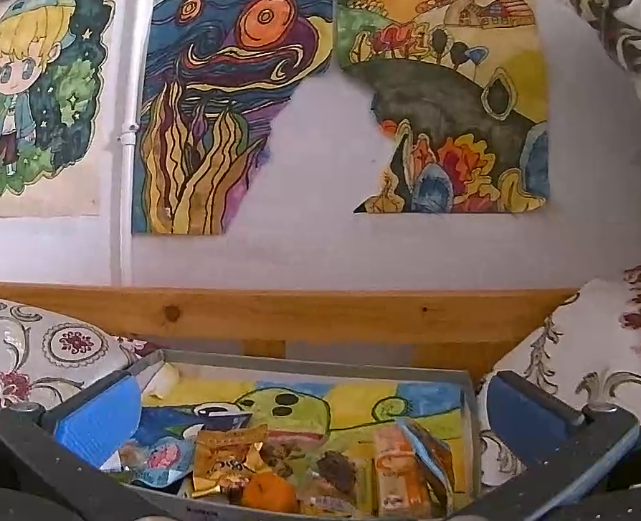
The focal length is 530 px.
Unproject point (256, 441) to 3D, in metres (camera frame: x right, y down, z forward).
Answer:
(-0.052, 0.147, 0.416)

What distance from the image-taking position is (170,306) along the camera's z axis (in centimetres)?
60.7

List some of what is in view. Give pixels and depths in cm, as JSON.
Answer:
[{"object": "tall orange packet", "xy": [398, 473], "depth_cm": 36.3}, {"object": "wooden bed rail", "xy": [308, 312], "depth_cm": 58.6}, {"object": "gold-orange packet", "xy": [229, 459], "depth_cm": 38.2}, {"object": "blue-edged pouch", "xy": [158, 459], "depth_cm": 40.9}]

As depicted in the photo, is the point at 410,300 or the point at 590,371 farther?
the point at 410,300

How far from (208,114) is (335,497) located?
0.50 meters

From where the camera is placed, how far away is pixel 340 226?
2.125 ft

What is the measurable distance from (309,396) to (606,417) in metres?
0.49

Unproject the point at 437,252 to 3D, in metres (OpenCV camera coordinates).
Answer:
(0.140, -0.009, 0.634)

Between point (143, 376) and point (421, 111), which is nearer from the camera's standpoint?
point (143, 376)

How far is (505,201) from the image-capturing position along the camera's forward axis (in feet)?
2.04

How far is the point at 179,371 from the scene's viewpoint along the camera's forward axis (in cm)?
59.9

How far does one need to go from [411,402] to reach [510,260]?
220mm

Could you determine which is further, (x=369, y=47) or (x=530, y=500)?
(x=369, y=47)

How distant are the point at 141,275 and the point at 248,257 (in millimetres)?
149

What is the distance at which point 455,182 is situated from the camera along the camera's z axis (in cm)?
62.8

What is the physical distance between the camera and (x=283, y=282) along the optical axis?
65.9 centimetres

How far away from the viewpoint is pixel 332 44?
0.64m

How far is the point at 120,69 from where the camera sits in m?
0.68
